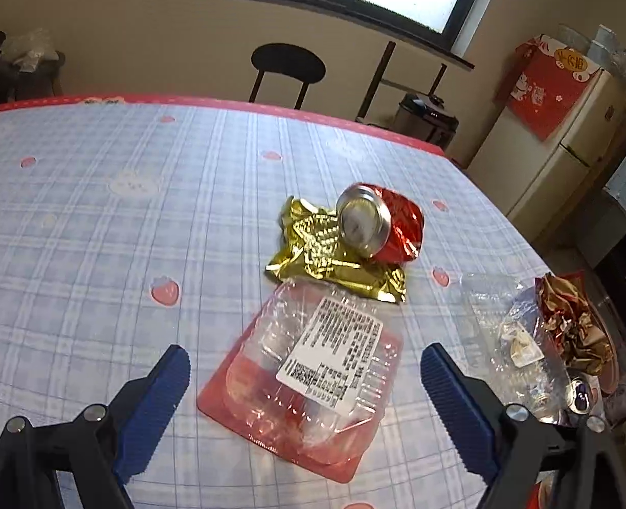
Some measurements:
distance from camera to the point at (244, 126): 45.8 centimetres
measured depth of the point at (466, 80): 140.9 centimetres
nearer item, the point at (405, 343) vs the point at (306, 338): The point at (306, 338)
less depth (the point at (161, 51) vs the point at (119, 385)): The point at (119, 385)
